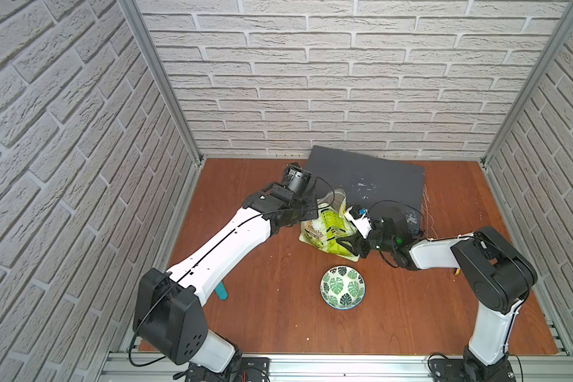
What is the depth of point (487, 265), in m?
0.52
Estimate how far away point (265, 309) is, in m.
0.86
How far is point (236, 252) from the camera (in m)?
0.51
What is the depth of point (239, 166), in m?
1.21
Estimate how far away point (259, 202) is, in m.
0.58
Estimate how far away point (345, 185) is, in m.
1.09
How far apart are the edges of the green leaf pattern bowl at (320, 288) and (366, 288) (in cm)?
13.0
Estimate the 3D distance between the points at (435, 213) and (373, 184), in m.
0.24
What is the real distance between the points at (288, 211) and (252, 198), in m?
0.07
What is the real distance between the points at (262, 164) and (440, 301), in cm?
79.5
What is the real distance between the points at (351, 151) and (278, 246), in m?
0.50
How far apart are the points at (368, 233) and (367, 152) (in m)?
0.47
